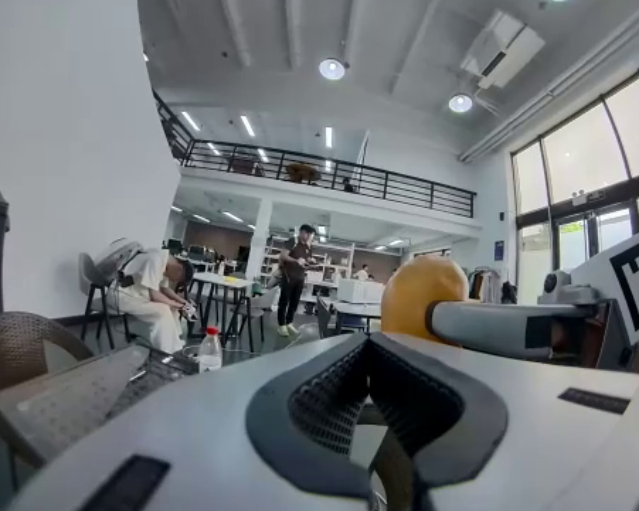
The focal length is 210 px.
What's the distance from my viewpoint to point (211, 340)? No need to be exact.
Roughly 55 cm.

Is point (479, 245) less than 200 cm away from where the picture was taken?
No.

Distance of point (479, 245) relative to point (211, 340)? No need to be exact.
Roughly 536 cm.

